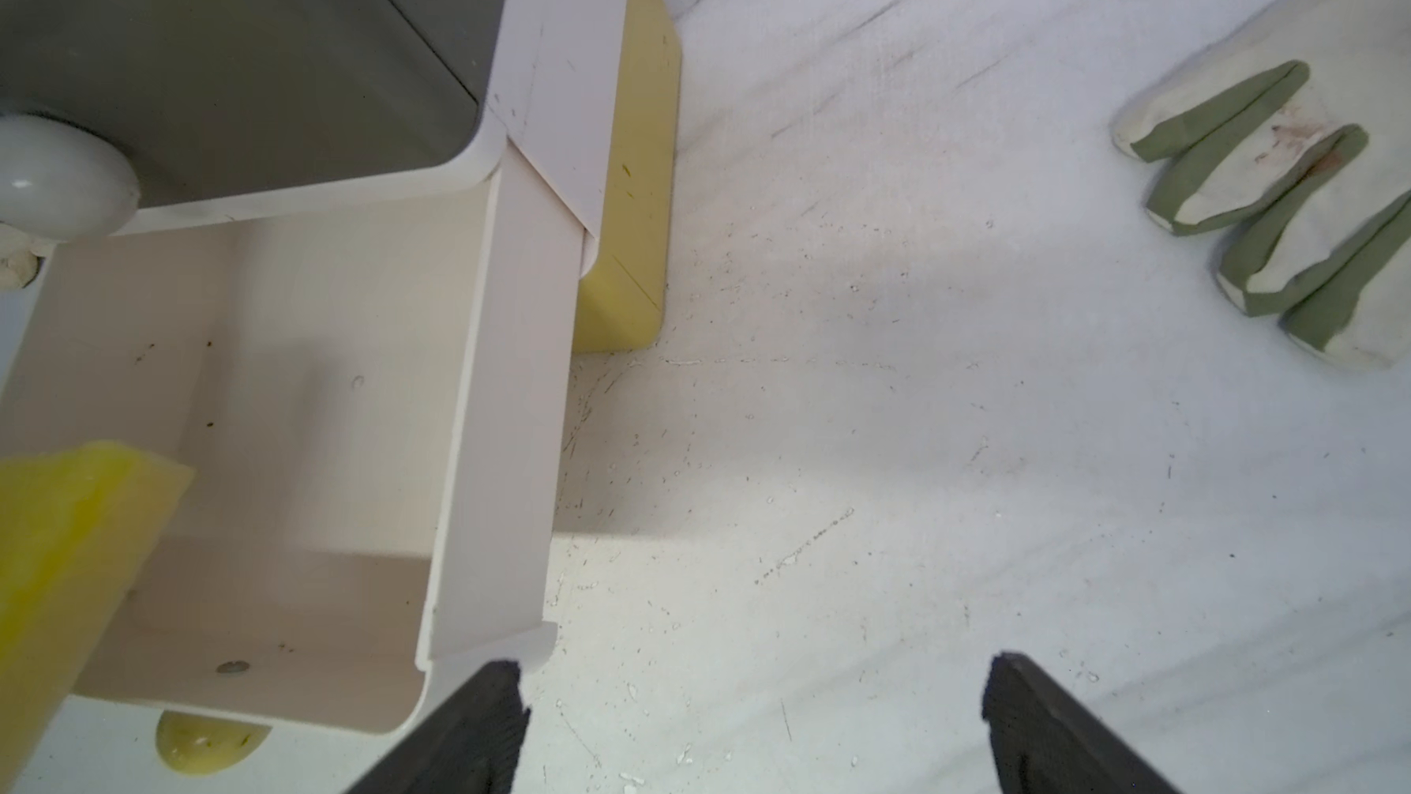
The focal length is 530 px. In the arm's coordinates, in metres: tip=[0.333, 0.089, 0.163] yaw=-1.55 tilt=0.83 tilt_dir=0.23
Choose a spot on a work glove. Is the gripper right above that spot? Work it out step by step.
Work glove: pixel (1281, 214)
Going straight down, the gripper lands at: (825, 628)
Gap right in the picture ≈ 0.201 m
Gap up in the picture ≈ 0.158 m
Picture right, in the arm's axes = (cos(yaw), sin(yaw)) = (cos(-1.55), sin(-1.55)) = (0.021, -1.000)
Picture up, in the arm's axes = (-sin(yaw), cos(yaw)) = (1.000, 0.021)
Move = gap right · picture right + gap up · picture up = 0.201 · (0.021, -1.000) + 0.158 · (1.000, 0.021) = (0.162, -0.198) m
New position = tip + move = (0.333, 0.089) + (0.162, -0.198) = (0.495, -0.109) m
Distance to move = √(0.162² + (-0.198)²) = 0.256 m
Lined up (within 0.02 m)? 0.256 ≥ 0.02, so no
